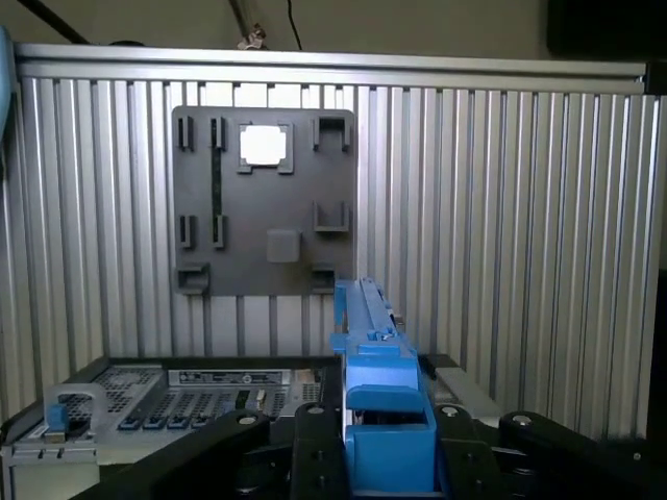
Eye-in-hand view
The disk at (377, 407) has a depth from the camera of 4.2 inches.
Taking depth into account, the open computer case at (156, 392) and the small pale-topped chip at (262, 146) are 11.4 inches apart.
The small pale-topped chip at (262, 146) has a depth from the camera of 18.2 inches.
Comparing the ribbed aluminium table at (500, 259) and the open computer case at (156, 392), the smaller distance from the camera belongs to the open computer case.
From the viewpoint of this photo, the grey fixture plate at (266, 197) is 18.7 inches away.
